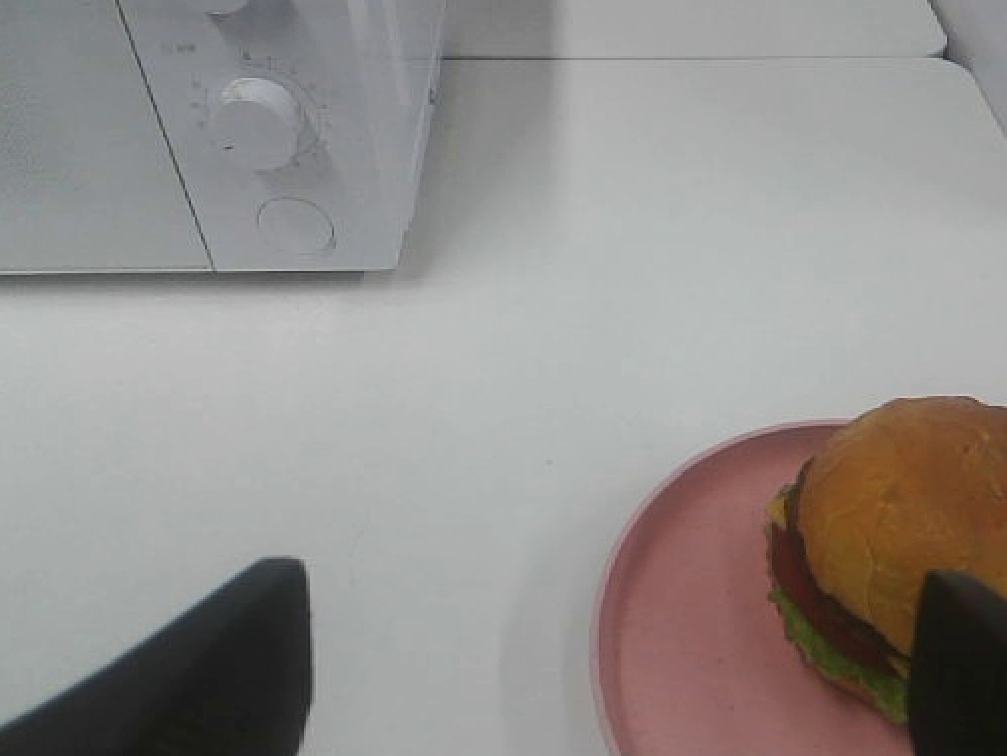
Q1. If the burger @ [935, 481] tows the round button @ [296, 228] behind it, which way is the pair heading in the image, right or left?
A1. Right

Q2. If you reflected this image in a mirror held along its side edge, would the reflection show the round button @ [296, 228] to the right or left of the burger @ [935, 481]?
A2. Right

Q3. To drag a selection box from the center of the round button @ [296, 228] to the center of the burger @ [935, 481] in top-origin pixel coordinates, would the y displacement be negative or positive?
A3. Positive

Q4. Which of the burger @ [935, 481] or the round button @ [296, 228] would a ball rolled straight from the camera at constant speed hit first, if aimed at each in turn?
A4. The burger

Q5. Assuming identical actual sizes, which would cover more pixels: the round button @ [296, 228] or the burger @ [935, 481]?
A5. The burger

